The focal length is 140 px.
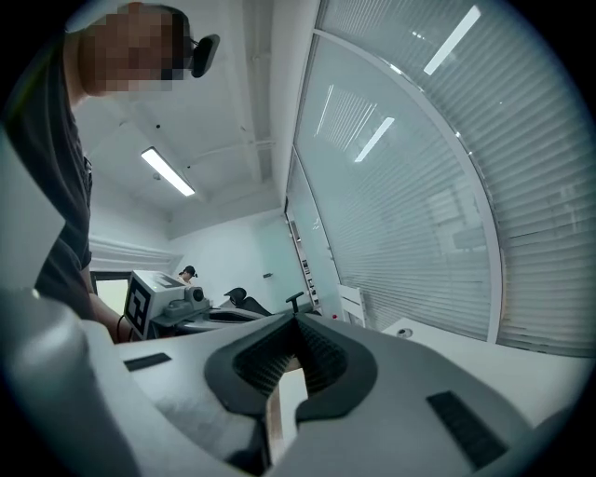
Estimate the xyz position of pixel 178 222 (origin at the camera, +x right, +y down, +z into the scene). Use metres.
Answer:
(-3.235, -0.510, 3.085)

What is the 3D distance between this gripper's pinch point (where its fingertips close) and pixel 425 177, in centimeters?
52.8

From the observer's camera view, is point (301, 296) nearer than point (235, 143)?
No

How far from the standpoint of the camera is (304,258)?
3.26 m

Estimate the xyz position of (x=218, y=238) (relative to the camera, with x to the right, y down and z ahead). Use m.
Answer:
(-1.953, -0.076, 3.141)

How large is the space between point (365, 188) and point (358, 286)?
24.96 inches

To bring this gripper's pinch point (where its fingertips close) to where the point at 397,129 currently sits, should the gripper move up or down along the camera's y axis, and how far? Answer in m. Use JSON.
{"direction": "up", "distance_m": 0.442}

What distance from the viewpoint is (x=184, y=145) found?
1757mm

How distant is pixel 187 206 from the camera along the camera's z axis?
3199mm

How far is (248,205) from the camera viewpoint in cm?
340.8

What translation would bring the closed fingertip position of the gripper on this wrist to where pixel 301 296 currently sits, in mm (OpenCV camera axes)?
(58, 1219, 2991)

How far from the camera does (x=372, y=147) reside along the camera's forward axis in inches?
19.47

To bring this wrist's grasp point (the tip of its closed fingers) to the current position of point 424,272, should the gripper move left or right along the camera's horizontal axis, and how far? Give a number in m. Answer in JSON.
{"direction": "right", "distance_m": 0.469}

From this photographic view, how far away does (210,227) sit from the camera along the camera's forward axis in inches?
124.77

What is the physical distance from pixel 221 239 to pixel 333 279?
114.19 inches

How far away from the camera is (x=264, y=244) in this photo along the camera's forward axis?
3245 mm

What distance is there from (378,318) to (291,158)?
185.6cm

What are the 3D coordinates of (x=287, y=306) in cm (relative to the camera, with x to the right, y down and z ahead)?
(-26.5, 148.6, 300.4)

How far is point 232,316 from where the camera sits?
17.6 centimetres

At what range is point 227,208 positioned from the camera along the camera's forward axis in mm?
3327

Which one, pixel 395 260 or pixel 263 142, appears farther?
pixel 263 142

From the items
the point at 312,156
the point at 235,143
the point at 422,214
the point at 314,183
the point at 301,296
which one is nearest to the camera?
the point at 422,214

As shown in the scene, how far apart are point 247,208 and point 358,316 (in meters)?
3.33

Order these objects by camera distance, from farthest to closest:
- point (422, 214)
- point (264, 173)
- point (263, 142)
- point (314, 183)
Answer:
point (264, 173) → point (263, 142) → point (314, 183) → point (422, 214)

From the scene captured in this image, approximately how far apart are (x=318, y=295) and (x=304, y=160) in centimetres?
186.5

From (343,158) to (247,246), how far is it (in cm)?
293.5

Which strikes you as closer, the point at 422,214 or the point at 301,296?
the point at 422,214
